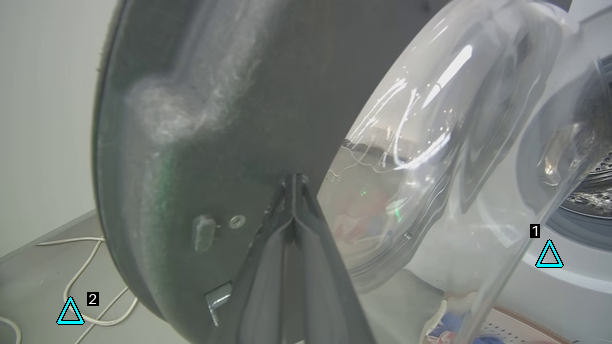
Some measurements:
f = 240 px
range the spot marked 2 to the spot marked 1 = 103.8 centimetres
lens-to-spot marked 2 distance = 52.3 centimetres
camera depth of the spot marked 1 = 41.5 centimetres
